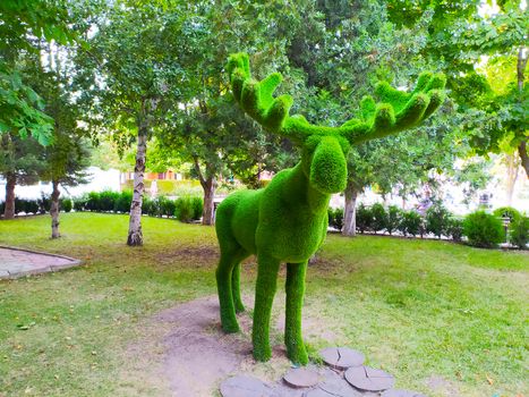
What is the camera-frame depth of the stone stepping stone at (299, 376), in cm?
378.1
